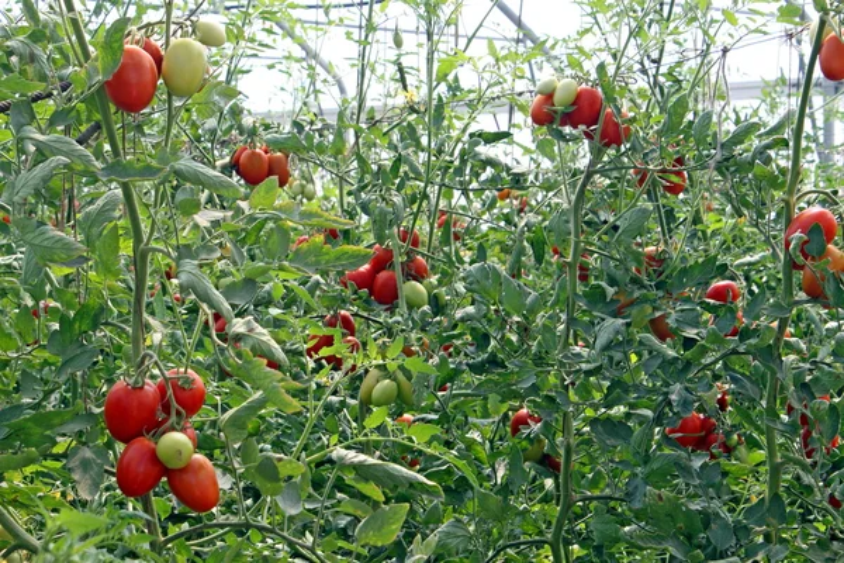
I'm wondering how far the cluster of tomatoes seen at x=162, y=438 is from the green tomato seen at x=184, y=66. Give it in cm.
about 38 cm

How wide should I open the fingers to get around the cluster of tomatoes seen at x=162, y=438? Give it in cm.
about 11 cm

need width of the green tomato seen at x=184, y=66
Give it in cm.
about 4 cm

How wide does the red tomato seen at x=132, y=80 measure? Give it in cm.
about 5 cm

